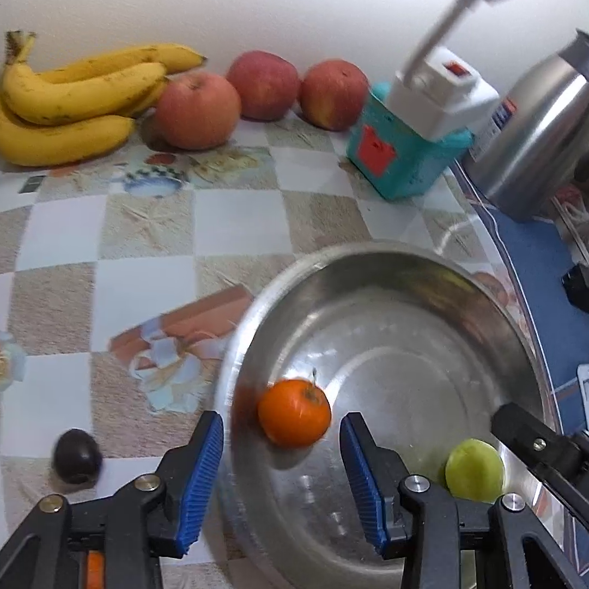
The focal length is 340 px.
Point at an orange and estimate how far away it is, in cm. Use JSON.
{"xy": [295, 420], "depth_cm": 15.4}
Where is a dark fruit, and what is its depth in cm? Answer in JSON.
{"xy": [77, 457], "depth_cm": 13.3}
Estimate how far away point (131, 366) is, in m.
0.176
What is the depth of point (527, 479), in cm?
17.1
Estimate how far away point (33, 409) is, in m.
0.153
